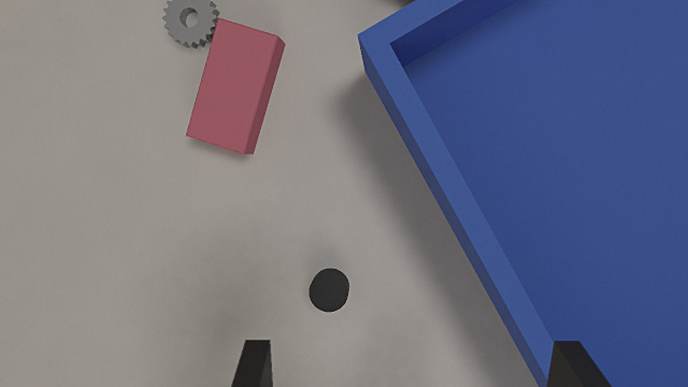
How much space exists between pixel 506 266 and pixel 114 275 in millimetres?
195

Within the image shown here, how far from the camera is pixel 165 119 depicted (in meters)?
0.249

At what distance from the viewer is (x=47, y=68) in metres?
0.251

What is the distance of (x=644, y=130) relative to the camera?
0.230m

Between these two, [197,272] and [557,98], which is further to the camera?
[197,272]

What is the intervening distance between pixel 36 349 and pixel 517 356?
24.7 cm

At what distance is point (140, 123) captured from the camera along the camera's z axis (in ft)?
0.820

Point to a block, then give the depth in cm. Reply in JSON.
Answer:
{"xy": [235, 86], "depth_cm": 22.6}

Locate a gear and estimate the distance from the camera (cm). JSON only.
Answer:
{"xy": [199, 29], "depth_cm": 23.6}

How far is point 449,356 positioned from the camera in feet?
0.814

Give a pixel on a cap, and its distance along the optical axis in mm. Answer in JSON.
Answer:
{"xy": [329, 289], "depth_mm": 238}

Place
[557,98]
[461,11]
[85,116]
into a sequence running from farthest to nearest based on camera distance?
1. [85,116]
2. [557,98]
3. [461,11]

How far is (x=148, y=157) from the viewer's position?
0.251 metres

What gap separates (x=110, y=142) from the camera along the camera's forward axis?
0.826 feet

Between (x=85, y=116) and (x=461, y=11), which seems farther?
(x=85, y=116)

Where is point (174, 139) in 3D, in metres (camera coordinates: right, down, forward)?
(-0.084, -0.027, 0.249)

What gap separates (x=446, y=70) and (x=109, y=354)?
222 millimetres

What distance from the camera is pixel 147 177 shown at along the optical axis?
0.827 feet

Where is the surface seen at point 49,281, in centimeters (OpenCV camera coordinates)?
(-15.2, 4.5, 26.0)
